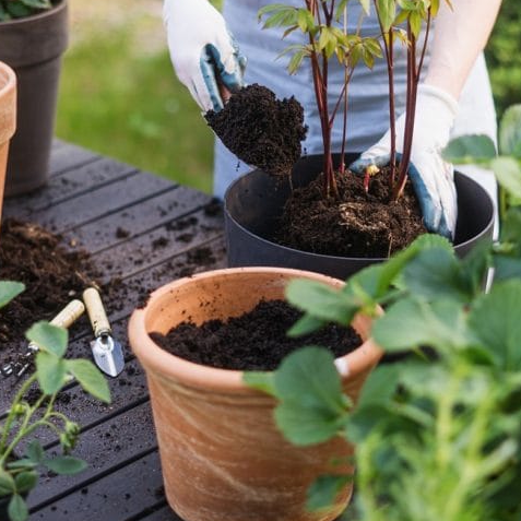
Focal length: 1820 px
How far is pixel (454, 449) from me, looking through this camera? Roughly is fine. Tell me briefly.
The depth at pixel (454, 449) is 4 feet.
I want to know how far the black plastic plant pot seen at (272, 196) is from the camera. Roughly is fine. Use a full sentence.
The black plastic plant pot seen at (272, 196) has a depth from the camera of 7 feet.
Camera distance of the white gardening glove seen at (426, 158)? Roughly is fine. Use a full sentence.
The camera's distance to the white gardening glove seen at (426, 158) comes out to 7 feet.
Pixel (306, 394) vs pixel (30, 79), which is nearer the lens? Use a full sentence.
When pixel (306, 394) and pixel (30, 79) are compared by distance to the camera, the closer is pixel (306, 394).
